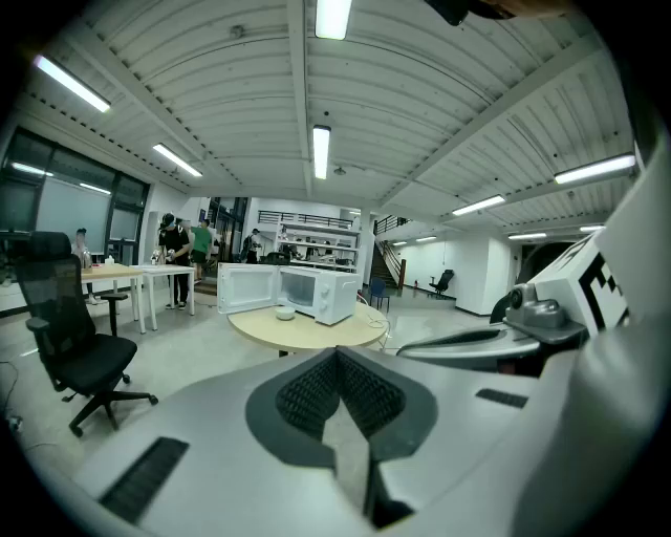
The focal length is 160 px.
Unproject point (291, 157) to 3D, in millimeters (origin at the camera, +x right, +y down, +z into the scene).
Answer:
(-771, -1959, 2422)

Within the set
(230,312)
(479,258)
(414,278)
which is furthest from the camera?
(414,278)

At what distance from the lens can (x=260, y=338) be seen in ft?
1.82

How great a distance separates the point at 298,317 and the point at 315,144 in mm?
2062

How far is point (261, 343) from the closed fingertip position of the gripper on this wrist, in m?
0.58

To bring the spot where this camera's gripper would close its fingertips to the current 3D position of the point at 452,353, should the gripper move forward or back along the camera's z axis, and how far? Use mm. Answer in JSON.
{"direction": "back", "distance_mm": 28}

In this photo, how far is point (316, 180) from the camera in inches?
133.02

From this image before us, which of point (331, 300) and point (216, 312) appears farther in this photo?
point (216, 312)

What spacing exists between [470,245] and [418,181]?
133.42 inches

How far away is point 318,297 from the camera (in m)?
0.78

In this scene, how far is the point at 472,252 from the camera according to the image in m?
4.17

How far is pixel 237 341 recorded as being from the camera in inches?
65.57

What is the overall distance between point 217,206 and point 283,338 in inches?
231.95

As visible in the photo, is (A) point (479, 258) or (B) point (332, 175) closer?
(B) point (332, 175)

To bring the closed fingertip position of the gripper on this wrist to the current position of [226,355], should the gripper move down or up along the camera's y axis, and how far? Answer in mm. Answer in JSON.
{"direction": "down", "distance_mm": 870}

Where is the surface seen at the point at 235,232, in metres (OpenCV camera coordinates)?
(-3.541, -1.273, 4.989)

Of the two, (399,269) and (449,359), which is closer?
(449,359)

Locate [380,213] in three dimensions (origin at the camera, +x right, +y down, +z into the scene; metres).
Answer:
(1.244, -1.537, 4.211)

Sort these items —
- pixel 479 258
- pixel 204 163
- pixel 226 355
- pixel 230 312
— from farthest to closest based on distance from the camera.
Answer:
pixel 479 258, pixel 204 163, pixel 226 355, pixel 230 312

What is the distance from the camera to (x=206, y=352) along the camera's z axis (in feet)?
4.22

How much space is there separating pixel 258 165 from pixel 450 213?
5.13 meters

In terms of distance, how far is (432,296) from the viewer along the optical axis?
5.08 meters

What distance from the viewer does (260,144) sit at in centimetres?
207.1

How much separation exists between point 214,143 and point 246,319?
3.10 meters

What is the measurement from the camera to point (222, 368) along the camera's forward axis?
1155 millimetres

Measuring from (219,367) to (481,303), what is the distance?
241.25 inches

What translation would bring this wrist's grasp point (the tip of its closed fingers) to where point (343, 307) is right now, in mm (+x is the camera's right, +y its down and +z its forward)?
(33, 157, 714)
